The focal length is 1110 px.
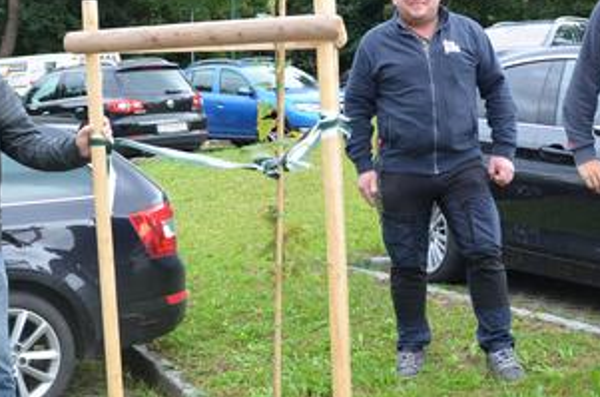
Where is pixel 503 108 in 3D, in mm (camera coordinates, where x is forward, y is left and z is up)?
(5353, -971, 430)

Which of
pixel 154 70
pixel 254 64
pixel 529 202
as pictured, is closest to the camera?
pixel 529 202

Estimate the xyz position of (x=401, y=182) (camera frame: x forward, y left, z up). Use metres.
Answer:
(5.25, -0.48, 0.08)

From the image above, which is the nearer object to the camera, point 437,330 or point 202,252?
point 437,330

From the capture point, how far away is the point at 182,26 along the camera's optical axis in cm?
390

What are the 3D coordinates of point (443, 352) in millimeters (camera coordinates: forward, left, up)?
(5794, -736, -787)

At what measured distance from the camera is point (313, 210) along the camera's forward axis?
1065 centimetres

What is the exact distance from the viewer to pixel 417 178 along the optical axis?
522 cm

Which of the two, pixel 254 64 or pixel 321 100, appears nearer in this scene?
pixel 321 100

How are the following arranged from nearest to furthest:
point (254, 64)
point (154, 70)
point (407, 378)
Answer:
1. point (407, 378)
2. point (154, 70)
3. point (254, 64)

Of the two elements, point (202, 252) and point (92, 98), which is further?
point (202, 252)

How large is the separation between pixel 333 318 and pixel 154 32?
47.7 inches

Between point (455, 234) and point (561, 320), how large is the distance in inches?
56.0

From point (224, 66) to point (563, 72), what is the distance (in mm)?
13572

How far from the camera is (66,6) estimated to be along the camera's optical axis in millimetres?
35462

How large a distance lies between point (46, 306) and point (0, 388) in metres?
1.22

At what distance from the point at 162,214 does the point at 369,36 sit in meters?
1.45

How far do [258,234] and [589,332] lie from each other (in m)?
4.06

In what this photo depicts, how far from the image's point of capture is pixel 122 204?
5705 mm

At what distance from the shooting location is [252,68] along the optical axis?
19938 mm

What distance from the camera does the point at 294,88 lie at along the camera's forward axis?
18.7 metres

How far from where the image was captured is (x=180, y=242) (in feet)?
31.6

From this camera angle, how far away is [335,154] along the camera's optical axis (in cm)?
390
